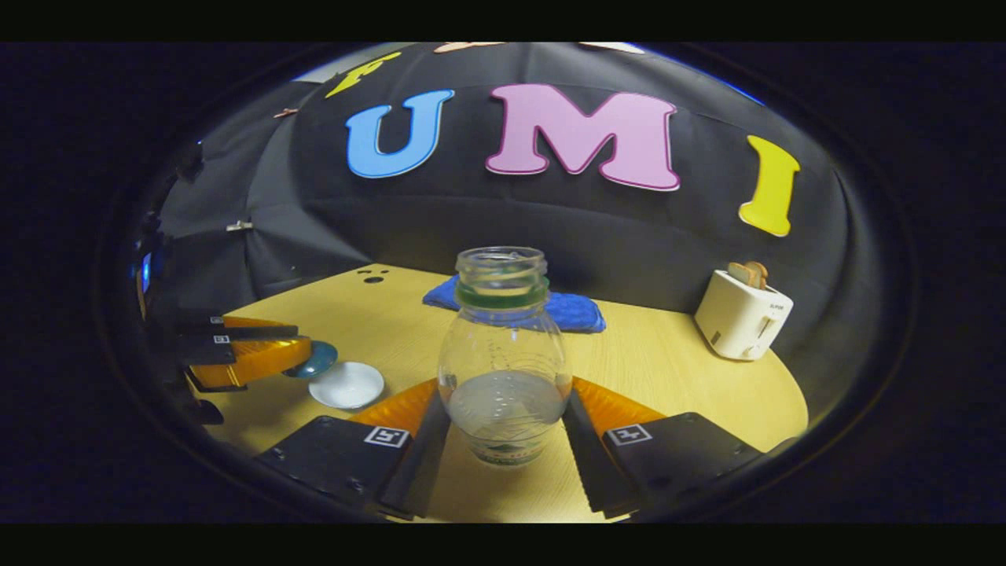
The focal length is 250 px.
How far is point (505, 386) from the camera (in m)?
0.095
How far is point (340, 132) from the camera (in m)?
0.396
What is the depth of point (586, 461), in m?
0.070
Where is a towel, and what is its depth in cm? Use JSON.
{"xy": [574, 311], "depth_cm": 41.7}
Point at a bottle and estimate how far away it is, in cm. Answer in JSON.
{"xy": [504, 384], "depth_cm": 9.5}
